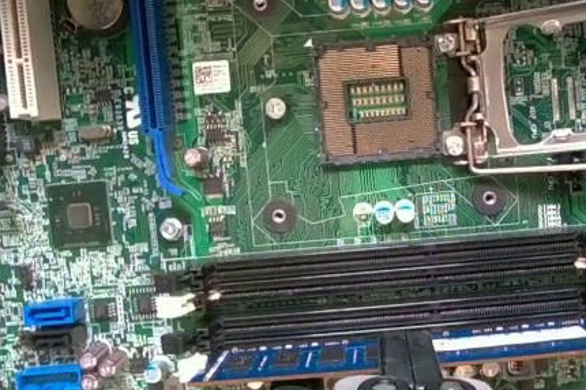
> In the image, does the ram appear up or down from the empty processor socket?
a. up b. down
b
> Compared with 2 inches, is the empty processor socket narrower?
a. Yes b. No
a
